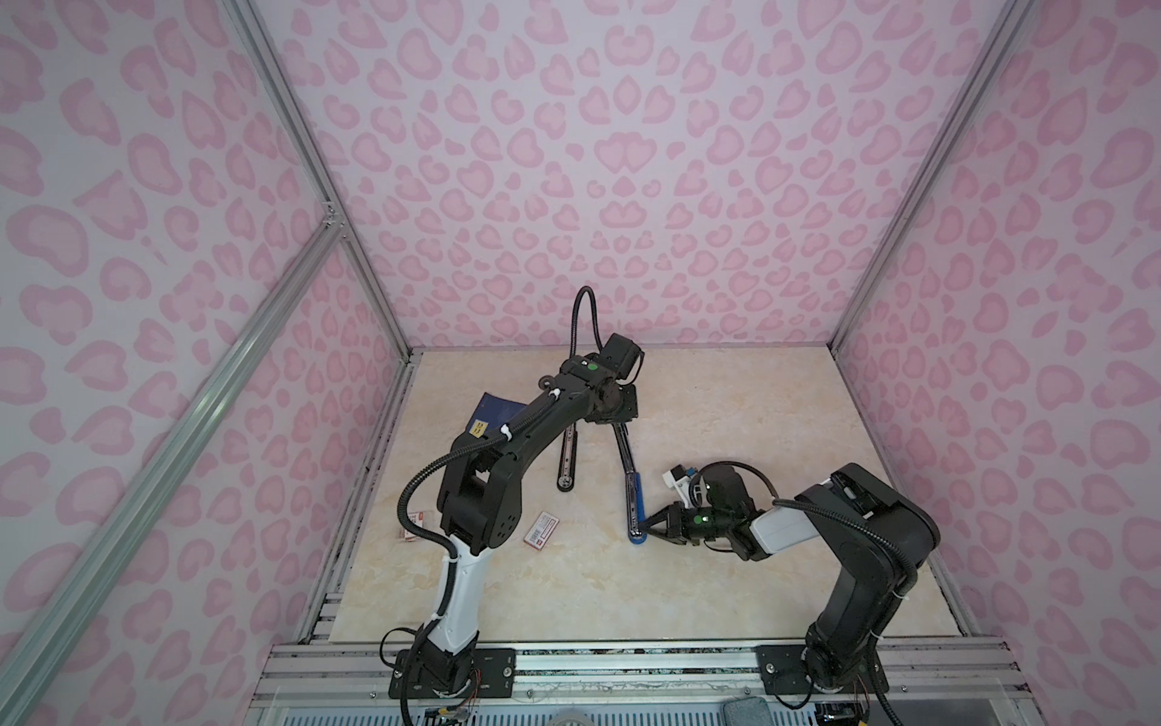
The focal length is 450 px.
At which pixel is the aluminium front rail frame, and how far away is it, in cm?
(957, 678), 74.6 cm
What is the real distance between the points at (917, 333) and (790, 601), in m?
0.632
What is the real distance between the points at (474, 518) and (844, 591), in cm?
47.7
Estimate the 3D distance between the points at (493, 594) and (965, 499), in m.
0.910
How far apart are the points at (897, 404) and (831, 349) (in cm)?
25.4
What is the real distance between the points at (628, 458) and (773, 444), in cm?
35.1
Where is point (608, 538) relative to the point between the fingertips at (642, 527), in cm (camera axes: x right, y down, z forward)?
-6.8, 1.9, -0.6
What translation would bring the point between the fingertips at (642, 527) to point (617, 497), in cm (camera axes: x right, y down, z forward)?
-4.8, -4.6, 6.0
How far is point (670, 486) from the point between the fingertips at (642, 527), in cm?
10.1
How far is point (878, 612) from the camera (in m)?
0.566
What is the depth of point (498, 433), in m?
0.565
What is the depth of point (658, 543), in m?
0.890
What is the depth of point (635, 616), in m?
0.811
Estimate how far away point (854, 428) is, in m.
1.070
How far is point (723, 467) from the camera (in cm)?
81.2
